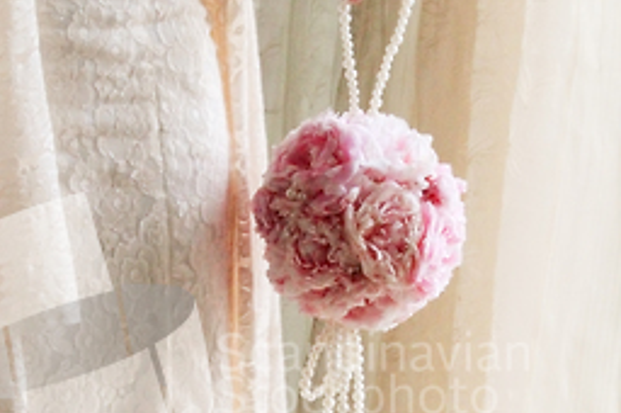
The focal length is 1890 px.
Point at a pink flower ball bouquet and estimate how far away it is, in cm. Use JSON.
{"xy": [360, 219], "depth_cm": 177.9}
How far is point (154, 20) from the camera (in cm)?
182.7
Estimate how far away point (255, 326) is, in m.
1.929
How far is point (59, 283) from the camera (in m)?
1.746
